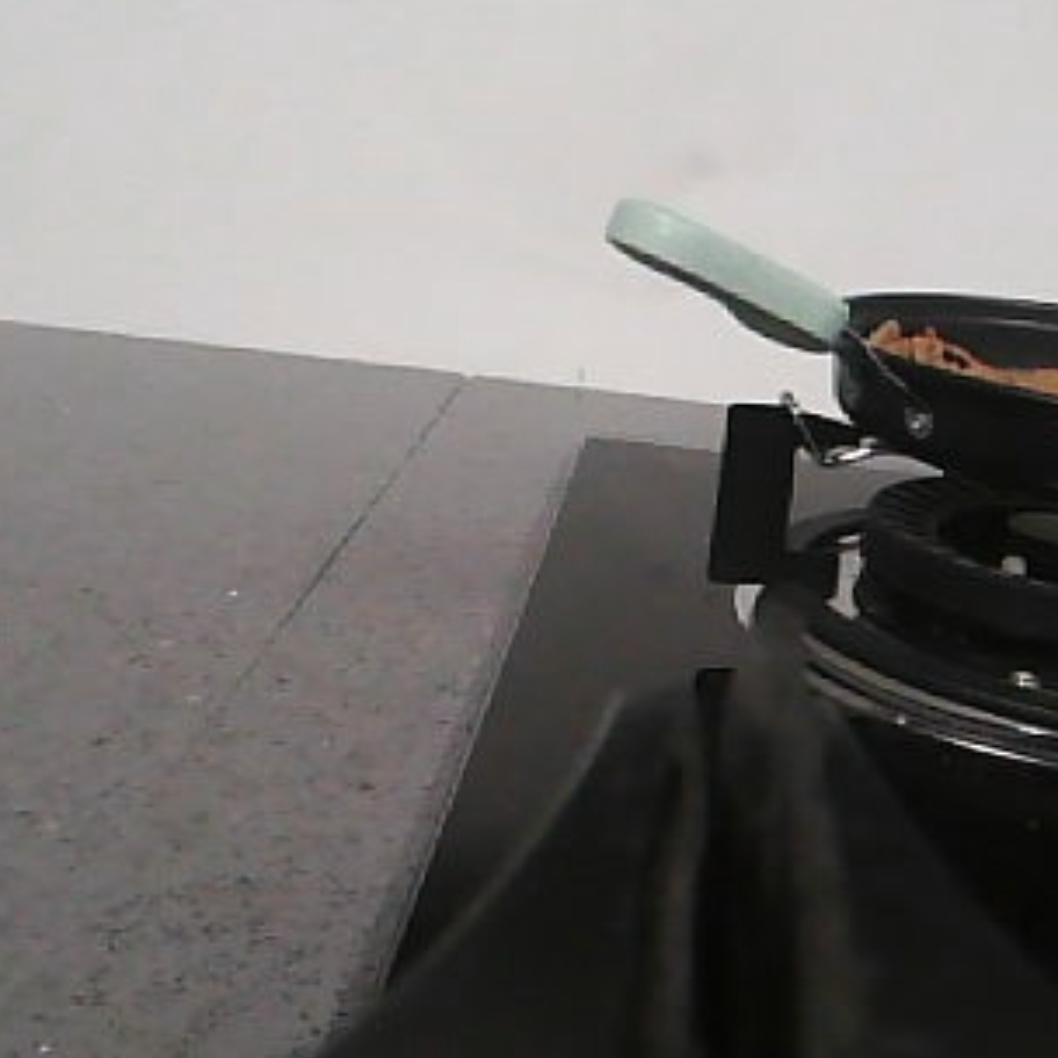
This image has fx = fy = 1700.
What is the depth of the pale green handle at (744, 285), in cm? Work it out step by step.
Real span ≈ 6.2 cm
Edges: (609, 216), (841, 336)
Span in the image = sqrt((841 - 609)^2 + (336 - 216)^2) = 261 px
Depth = focal length * real span / span in the image = 1700 * 6.2 / 261 = 40.4 cm
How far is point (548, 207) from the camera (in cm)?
73.2
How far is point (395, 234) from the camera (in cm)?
73.5
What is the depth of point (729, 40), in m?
0.71
